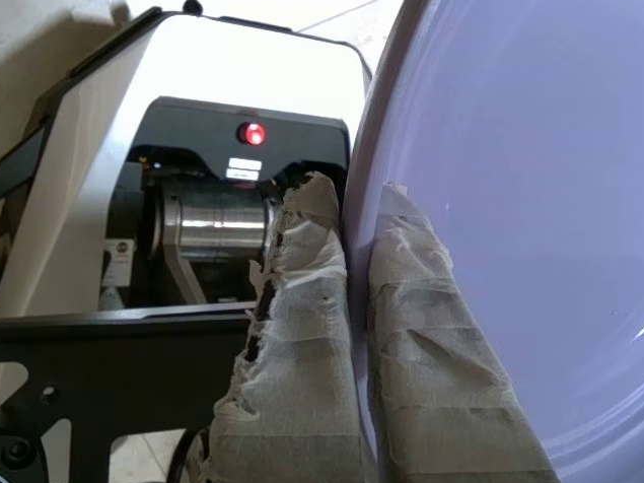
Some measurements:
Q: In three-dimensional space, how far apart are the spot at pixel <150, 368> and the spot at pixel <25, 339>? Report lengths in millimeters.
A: 48 mm
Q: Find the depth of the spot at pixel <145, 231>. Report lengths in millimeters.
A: Approximately 789 mm.
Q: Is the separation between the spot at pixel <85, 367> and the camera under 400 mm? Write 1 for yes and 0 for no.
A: 1
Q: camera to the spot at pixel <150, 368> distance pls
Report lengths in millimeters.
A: 253 mm, roughly.
